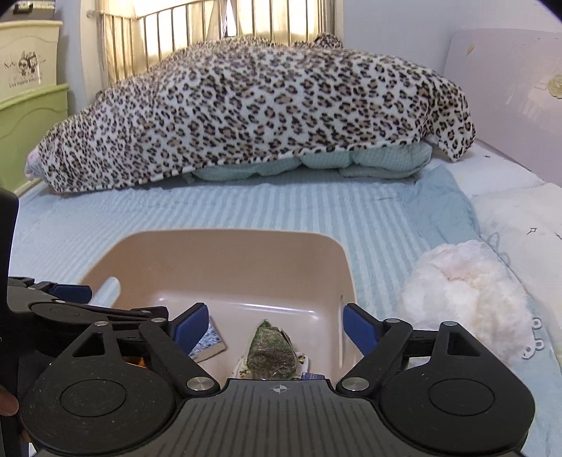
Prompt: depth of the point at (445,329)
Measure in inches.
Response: It's roughly 3.2 inches from the lens.

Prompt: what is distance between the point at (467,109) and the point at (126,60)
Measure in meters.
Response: It comes to 2.004 meters.

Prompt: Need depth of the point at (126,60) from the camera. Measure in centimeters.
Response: Close to 127.0 centimeters.

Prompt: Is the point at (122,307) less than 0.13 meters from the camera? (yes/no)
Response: No

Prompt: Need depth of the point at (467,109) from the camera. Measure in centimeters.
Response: About 50.9 centimeters.

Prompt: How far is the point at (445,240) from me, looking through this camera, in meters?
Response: It's about 0.452 meters away.

